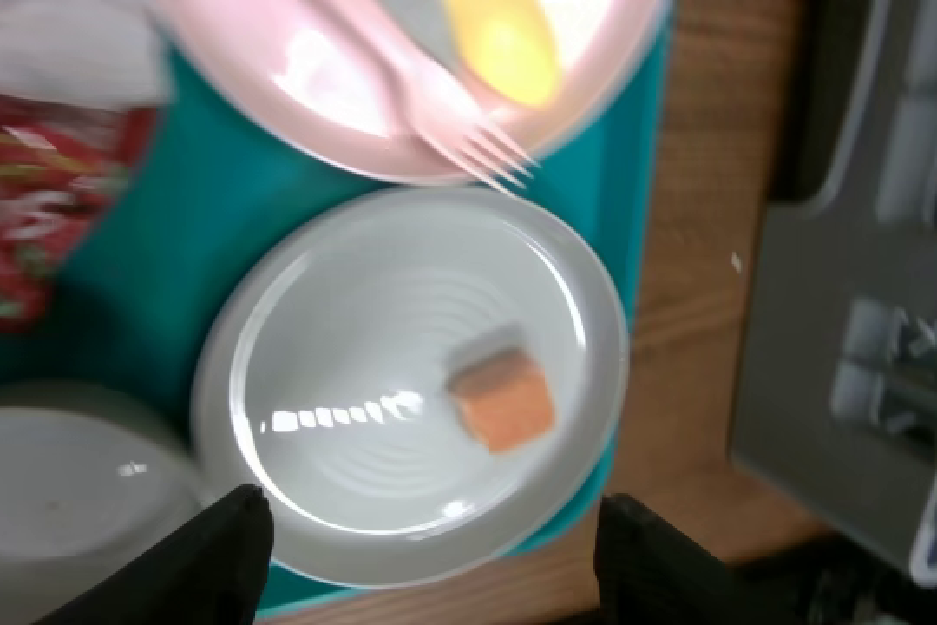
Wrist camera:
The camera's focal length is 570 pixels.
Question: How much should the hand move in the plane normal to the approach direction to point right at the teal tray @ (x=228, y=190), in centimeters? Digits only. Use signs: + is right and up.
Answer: (-7.3, 2.4)

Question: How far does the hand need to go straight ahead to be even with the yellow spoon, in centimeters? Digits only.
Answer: 15.4

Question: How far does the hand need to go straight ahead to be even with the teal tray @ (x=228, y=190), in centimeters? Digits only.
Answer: 12.6

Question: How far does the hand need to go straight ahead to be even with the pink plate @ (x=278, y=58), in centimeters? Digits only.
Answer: 12.7

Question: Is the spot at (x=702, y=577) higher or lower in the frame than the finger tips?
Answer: Lower.

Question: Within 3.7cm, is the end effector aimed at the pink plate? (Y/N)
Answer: N.

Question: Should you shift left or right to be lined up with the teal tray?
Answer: left

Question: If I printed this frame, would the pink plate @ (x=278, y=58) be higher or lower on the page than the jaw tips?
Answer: Higher.

